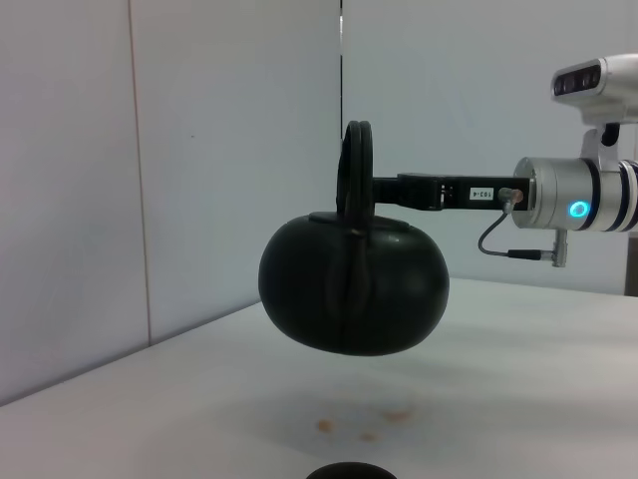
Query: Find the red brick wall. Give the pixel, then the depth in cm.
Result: I don't see a red brick wall.
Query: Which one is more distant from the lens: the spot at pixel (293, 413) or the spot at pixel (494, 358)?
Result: The spot at pixel (494, 358)
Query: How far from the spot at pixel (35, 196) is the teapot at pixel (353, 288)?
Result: 31.1 cm
